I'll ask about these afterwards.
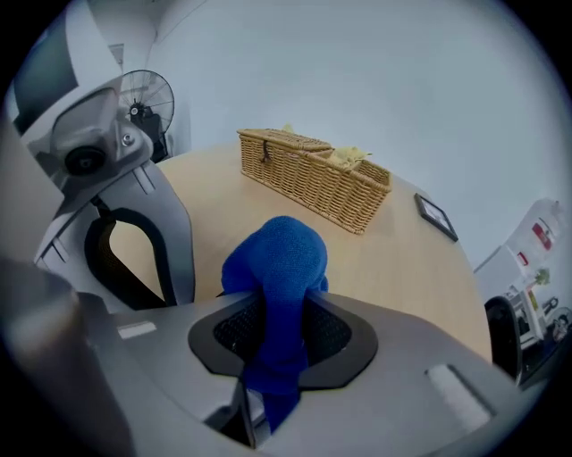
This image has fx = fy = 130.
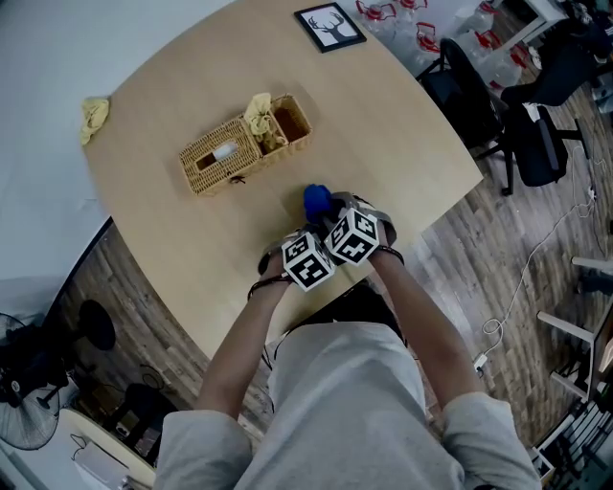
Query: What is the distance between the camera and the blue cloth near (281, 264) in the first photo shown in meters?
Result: 0.096
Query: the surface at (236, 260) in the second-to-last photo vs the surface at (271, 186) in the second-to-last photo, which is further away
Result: surface at (271, 186) in the second-to-last photo
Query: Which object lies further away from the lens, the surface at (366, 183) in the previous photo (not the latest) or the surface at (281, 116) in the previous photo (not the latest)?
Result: surface at (281, 116) in the previous photo (not the latest)
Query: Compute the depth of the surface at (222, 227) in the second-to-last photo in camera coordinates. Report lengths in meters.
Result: 0.182
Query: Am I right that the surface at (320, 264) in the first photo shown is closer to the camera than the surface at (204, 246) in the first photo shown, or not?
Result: Yes.
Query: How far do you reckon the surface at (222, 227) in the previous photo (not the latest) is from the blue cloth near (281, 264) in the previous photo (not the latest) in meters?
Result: 0.127
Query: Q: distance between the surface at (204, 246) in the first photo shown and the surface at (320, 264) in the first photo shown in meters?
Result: 0.141
